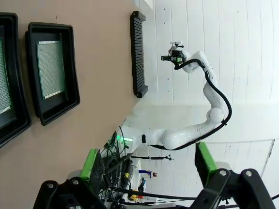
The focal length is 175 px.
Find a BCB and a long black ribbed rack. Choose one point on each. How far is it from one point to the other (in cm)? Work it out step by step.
BCB: pixel (49, 69), depth ≈ 32.8 cm
Long black ribbed rack: pixel (138, 54), depth ≈ 99.0 cm
Difference in the image plane ≈ 22.7 cm
Depth difference = 99.0 - 32.8 = 66.2 cm
Distance = √(difference in the image plane² + depth difference²) = √(22.7² + 66.2²) = 70.0 cm
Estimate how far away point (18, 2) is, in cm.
21.2
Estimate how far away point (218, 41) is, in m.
1.98
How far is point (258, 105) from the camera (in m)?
2.04
